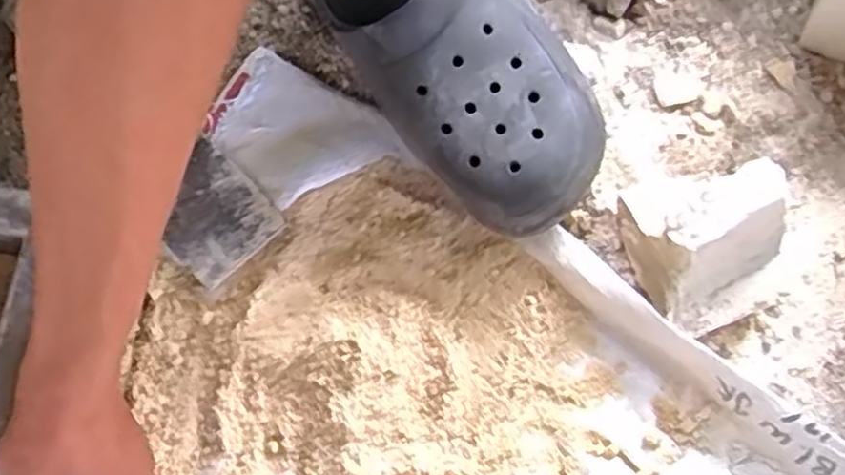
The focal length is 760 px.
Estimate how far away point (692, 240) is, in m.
0.43
